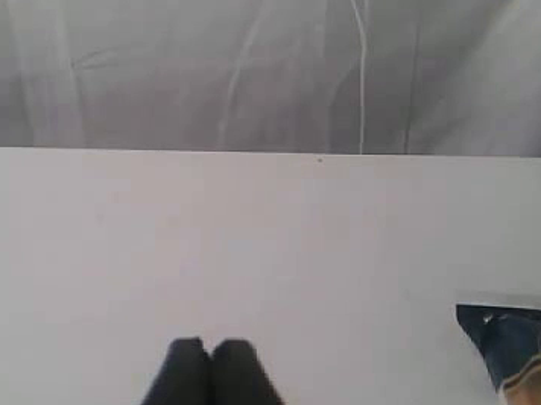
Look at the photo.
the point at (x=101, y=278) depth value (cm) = 52
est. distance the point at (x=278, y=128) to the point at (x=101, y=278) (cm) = 36
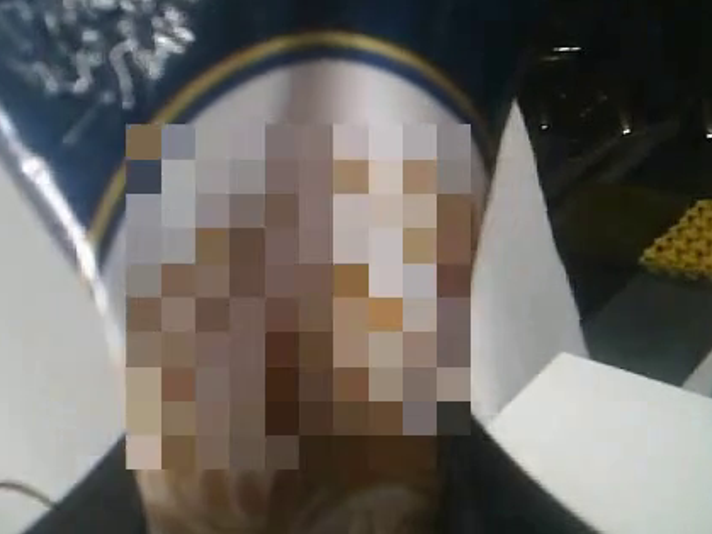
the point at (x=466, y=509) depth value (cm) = 8
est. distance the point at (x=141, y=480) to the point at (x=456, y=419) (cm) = 4
